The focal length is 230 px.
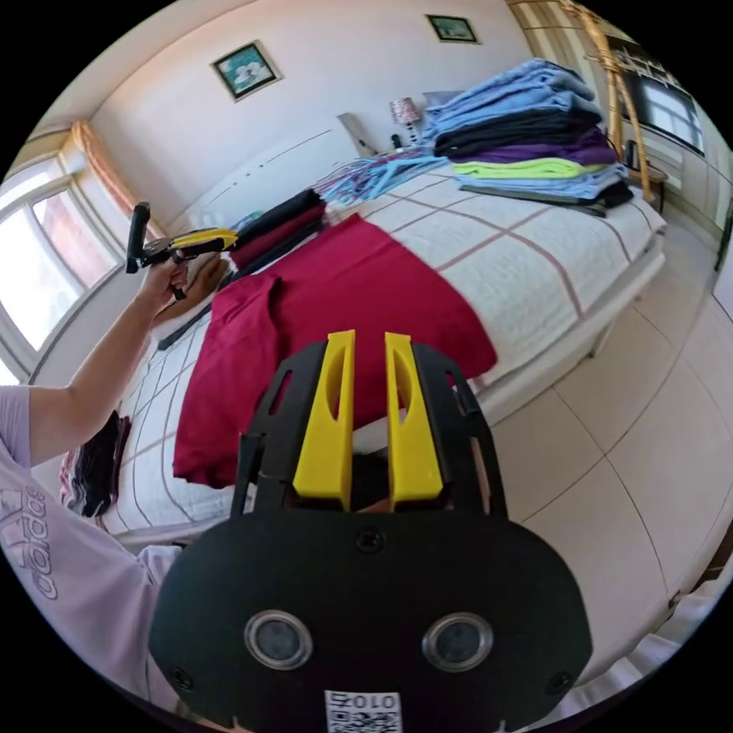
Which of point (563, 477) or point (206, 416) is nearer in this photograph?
point (206, 416)

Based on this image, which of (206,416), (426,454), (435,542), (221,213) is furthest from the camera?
(221,213)

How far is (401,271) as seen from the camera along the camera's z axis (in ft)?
1.132

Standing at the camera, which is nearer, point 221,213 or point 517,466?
point 517,466

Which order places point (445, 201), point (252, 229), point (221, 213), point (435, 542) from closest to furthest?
point (435, 542) → point (445, 201) → point (252, 229) → point (221, 213)

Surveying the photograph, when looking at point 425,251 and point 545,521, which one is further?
point 545,521

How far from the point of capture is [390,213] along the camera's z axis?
0.534 m

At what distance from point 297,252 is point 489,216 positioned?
488mm

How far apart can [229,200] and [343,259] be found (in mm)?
2128

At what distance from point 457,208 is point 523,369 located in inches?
14.94

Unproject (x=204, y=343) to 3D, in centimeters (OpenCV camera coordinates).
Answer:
(-40.6, -5.6, 50.4)

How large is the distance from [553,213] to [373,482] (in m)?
0.542

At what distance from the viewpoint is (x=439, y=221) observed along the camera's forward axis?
1.338ft

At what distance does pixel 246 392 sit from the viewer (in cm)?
33.9

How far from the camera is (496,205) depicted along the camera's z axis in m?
0.374

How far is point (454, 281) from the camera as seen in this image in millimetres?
296

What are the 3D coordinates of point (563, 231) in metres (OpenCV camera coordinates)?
(0.320, -0.221, 0.258)

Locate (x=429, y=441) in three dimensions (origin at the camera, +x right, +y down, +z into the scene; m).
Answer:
(0.020, 0.024, 0.072)

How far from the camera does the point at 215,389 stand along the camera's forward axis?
379mm

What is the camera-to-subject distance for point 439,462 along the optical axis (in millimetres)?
66

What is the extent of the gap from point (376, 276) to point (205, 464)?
1.327 ft

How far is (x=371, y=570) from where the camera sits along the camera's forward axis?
39mm

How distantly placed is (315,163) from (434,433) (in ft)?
7.935
